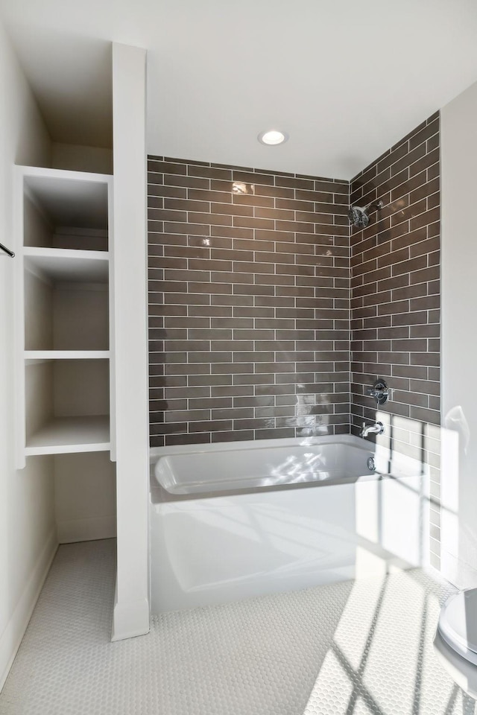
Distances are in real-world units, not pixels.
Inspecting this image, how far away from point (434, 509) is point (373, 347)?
112cm

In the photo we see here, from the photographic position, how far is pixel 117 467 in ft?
5.91

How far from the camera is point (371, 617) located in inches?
76.7

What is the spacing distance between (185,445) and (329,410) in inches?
44.6

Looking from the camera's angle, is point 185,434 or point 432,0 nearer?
point 432,0

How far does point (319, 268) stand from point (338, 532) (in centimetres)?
187

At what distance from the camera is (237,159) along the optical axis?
287 cm

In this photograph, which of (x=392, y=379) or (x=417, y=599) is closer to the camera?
(x=417, y=599)

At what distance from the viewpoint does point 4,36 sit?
169 cm

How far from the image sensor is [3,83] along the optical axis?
1660 mm

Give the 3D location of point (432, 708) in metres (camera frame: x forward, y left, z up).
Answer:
(1.46, -0.68, -1.24)

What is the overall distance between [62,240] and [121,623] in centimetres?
219

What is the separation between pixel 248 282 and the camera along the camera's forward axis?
117 inches

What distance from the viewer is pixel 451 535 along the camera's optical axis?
2.23 meters

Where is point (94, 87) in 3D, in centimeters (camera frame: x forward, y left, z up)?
(209, 73, 137)

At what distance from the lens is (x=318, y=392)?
10.4 feet

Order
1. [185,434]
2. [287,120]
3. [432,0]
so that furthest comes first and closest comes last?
[185,434] → [287,120] → [432,0]

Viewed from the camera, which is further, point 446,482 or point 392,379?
point 392,379

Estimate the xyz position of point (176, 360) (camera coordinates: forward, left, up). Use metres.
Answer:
(2.84, 0.43, -0.02)

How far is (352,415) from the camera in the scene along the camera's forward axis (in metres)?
3.22

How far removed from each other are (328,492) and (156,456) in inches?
44.5

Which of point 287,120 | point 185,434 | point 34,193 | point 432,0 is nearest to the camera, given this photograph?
point 432,0

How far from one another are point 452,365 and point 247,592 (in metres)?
1.60
